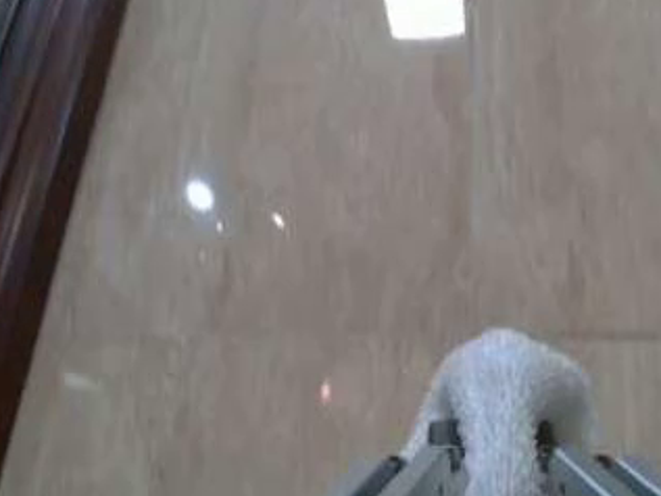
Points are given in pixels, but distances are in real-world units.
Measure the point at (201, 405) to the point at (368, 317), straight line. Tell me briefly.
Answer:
8.8 centimetres or so.
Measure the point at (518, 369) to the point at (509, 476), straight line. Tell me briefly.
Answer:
2.7 centimetres or so.
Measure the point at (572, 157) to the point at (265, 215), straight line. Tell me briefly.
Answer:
16.9 centimetres or so.
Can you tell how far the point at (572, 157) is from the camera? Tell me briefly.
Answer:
Maybe 34.3 centimetres.
